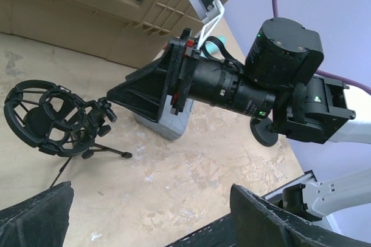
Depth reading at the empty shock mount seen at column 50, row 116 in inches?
approx. 10.2in
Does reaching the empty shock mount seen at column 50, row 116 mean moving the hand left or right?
left
